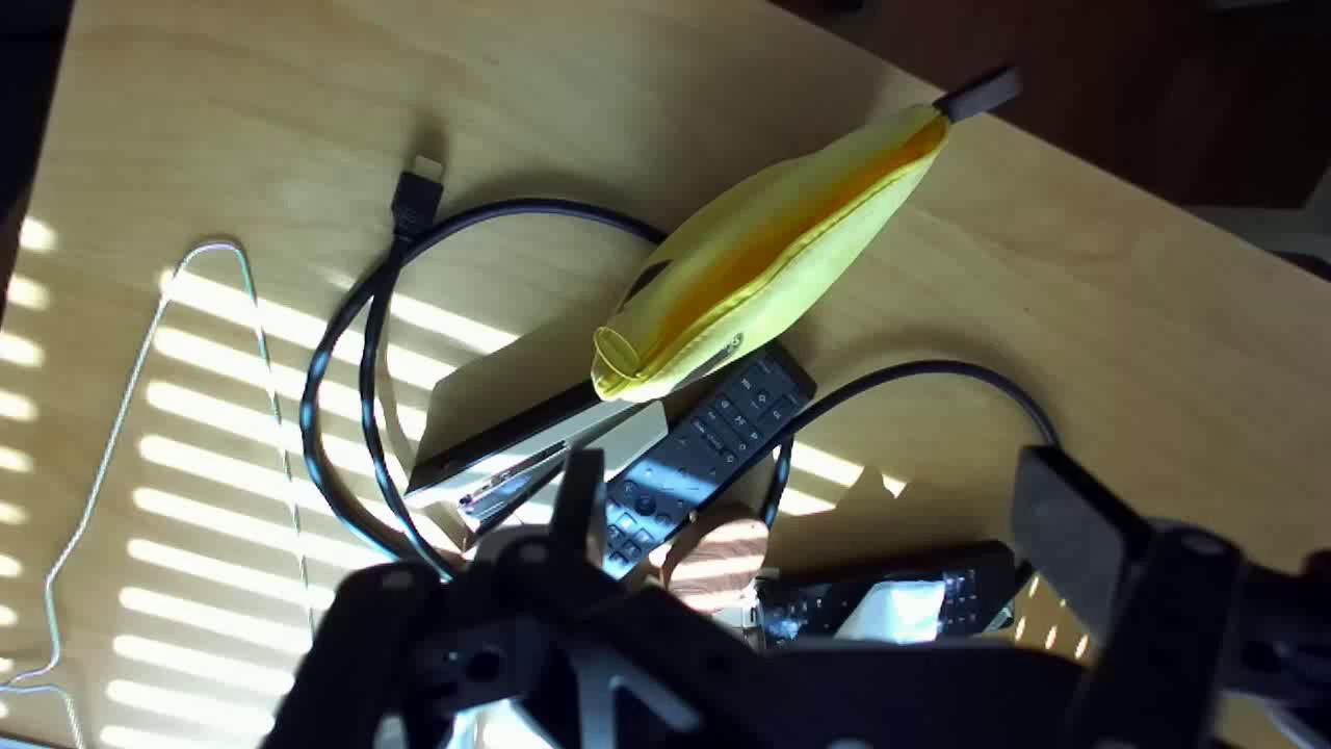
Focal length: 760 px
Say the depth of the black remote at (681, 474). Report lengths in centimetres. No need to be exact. about 41 centimetres
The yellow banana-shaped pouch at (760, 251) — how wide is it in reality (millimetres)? about 66 millimetres
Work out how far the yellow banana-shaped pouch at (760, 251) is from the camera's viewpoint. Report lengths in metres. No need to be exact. about 0.35 metres
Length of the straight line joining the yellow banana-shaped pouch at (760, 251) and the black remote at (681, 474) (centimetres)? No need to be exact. about 13 centimetres
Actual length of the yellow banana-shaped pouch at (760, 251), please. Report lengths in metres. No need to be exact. about 0.21 metres
